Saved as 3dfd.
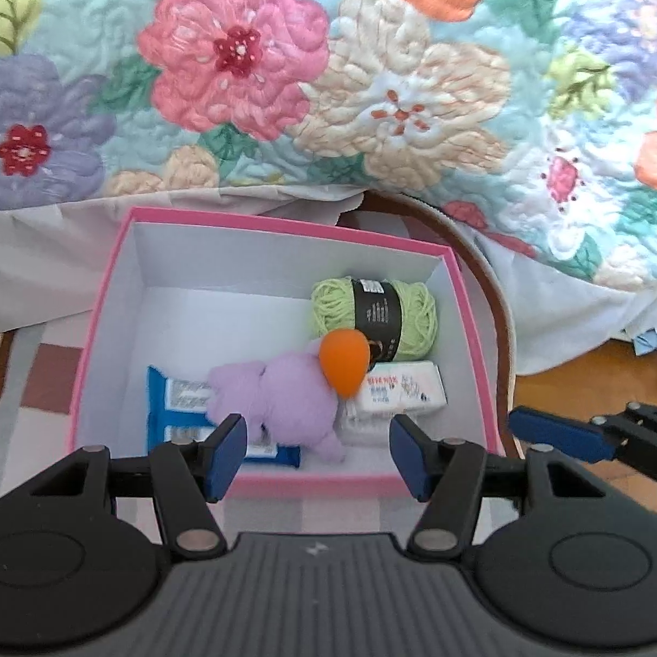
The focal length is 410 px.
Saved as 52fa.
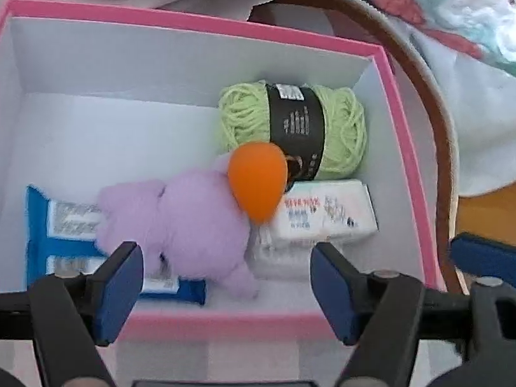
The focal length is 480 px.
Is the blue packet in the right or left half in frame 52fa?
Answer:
Left
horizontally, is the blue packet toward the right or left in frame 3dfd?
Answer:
Left
